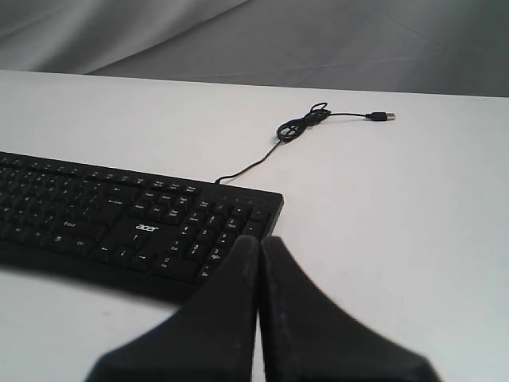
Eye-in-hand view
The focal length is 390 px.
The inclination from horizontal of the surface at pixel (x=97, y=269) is 34 degrees.
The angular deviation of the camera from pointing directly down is 54 degrees.
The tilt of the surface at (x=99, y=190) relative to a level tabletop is 5 degrees.
